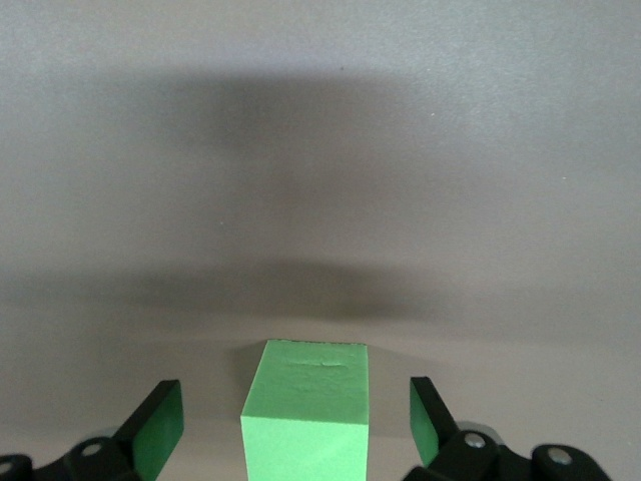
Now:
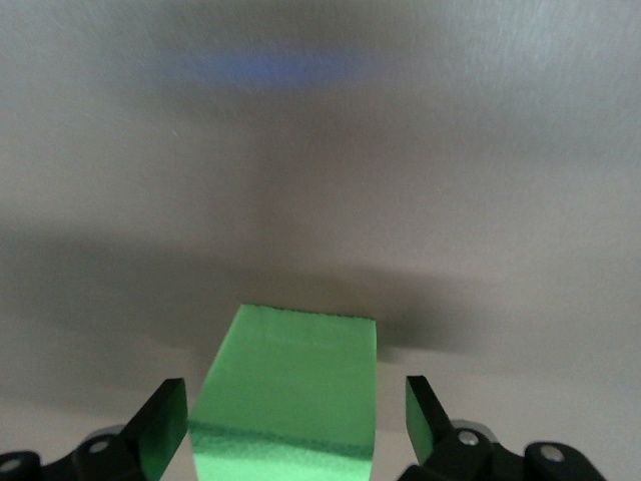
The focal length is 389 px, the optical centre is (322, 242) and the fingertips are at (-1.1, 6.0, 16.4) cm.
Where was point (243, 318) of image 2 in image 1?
[270, 349]
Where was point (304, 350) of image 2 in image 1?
[317, 367]
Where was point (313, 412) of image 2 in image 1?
[327, 406]
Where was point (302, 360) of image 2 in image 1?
[316, 374]
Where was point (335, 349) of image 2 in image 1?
[338, 366]
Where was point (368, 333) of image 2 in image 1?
[361, 353]
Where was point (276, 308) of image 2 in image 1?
[294, 340]
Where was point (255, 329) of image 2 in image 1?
[280, 356]
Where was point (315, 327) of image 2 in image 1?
[323, 351]
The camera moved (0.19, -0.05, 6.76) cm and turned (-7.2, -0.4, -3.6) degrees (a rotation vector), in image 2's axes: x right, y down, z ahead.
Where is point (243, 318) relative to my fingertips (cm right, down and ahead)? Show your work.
Match in image 1: (270, 349)
Lens distortion: small
With the camera's turn undone = (270, 349) rotated by (7.2, 0.4, 3.6) degrees = (269, 295)
Disparity in x = 269 - 243 = 26 px
Pixels from centre = 269 - 322 = -53 px
Depth = (focal length * move right - pixels from centre * move ahead) / disparity = (389 * 0.19 - (-53) * 6.76) / 26 = (73.91 - (-358.28)) / 26 = 432.19 / 26 = 16.6 cm
Right of the camera = (x - centre x) * depth / focal length = (243 - 322) * 16.6 / 389 = -3.4 cm
Down from the camera = (y - centre y) * depth / focal length = (318 - 242) * 16.6 / 389 = 3.2 cm
From the fingertips = (right, down, depth) - fingertips = (-3.4, 3.2, 16.6) - (-1.1, 6.0, 16.4) = (-2.3, -2.8, 0.2) cm
Would the fingertips close on that exact spot? no
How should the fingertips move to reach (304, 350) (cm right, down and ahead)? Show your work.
Match in image 1: (317, 367)
Lens distortion: small
With the camera's turn undone = (317, 367) rotated by (7.2, 0.4, 3.6) degrees = (314, 314)
Disparity in y = 314 - 350 = -36 px
Pixels from centre = 314 - 242 = 72 px
Depth = (focal length * move down - pixels from centre * move ahead) / disparity = (389 * (-0.05) - 72 * 6.76) / (-36) = (-19.45 - 486.72) / (-36) = -506.17 / (-36) = 14.1 cm
Right of the camera = (x - centre x) * depth / focal length = (304 - 322) * 14.1 / 389 = -0.7 cm
Down from the camera = (y - centre y) * depth / focal length = (350 - 242) * 14.1 / 389 = 3.9 cm
From the fingertips = (right, down, depth) - fingertips = (-0.7, 3.9, 14.1) - (-1.1, 6.0, 16.4) = (0.4, -2.1, -2.3) cm
Would the fingertips close on that exact spot? no
